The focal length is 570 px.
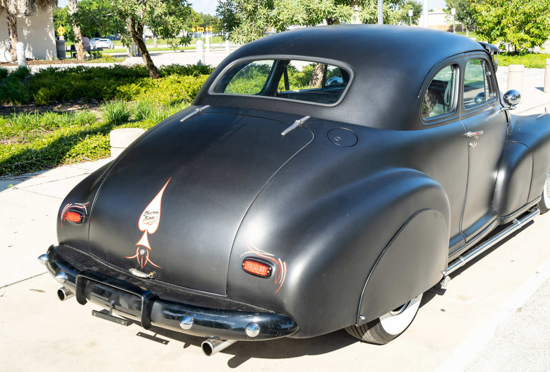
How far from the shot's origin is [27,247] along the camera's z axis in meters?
4.93

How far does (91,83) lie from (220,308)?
485 inches

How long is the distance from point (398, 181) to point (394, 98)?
604 millimetres

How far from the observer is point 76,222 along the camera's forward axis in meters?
3.40

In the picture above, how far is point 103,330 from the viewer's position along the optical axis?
3.64 m

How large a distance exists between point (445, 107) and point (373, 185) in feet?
3.91

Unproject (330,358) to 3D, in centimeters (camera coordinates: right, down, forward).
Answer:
(32, 98, 327)

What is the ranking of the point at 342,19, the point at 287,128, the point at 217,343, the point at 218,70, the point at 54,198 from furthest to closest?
the point at 342,19 → the point at 54,198 → the point at 218,70 → the point at 287,128 → the point at 217,343

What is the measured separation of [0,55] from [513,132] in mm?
34207

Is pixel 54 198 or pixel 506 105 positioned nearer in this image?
pixel 506 105

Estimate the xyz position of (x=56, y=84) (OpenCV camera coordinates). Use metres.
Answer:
(-5.17, -2.41, 13.68)

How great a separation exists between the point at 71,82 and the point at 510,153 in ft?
39.1

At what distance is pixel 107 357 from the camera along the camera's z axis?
3.32 metres

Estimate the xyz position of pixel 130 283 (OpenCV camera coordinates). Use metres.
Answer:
(-0.74, 0.50, 2.98)

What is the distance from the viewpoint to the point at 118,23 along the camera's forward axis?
1483 cm

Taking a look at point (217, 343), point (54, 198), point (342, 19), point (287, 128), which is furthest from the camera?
point (342, 19)

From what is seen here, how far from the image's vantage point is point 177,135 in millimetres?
3549

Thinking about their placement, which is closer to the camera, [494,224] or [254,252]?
[254,252]

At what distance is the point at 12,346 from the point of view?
3459 mm

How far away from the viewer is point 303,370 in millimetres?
3169

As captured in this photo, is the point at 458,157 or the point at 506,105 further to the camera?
the point at 506,105

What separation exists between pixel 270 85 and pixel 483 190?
1.74 meters

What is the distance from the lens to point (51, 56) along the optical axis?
3457 cm
